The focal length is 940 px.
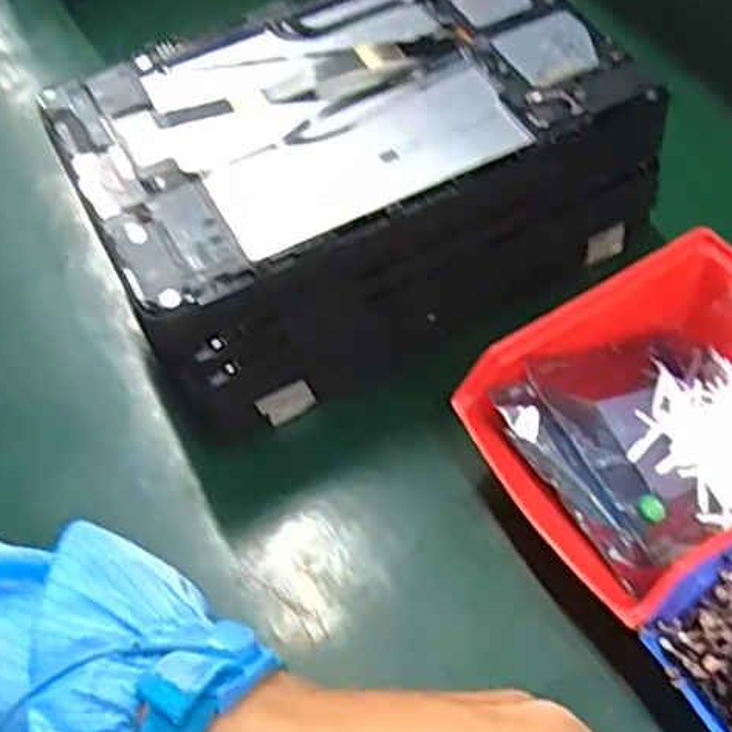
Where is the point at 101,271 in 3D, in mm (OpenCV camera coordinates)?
(-139, -49, 495)

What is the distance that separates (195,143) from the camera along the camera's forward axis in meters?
0.403

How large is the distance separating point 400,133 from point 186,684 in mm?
245

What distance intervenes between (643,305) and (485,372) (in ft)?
0.267

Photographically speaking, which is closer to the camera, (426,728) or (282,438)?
(426,728)

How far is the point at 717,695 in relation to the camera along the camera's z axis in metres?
0.307

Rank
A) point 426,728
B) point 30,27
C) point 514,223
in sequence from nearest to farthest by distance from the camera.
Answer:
point 426,728 < point 514,223 < point 30,27

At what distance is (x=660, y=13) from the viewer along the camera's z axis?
5.092 feet

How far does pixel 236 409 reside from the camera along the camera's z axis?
1.351 feet

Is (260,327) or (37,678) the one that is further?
(260,327)

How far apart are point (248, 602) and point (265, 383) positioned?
0.094 metres

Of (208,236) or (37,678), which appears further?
(208,236)

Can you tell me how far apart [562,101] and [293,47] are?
5.03 inches

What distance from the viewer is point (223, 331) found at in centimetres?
37.5

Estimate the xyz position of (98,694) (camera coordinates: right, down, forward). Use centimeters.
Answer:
(-7.6, 9.4, 26.7)

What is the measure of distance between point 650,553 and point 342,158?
0.658 feet

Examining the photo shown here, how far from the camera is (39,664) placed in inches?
11.05

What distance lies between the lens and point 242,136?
0.406m

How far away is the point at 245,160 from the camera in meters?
0.398

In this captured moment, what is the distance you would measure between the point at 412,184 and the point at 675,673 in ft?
0.691

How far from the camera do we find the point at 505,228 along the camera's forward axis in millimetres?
422

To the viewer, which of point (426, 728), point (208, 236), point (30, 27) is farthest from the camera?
point (30, 27)

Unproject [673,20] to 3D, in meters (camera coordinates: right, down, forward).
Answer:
(0.516, -0.578, 1.573)
